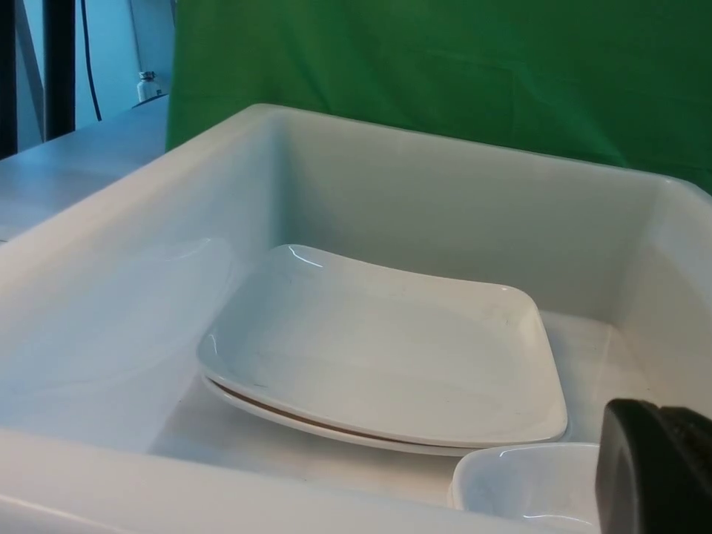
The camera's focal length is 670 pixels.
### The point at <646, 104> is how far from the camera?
590 mm

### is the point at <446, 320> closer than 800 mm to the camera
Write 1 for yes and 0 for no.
1

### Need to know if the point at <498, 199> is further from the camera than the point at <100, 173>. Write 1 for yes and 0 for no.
0

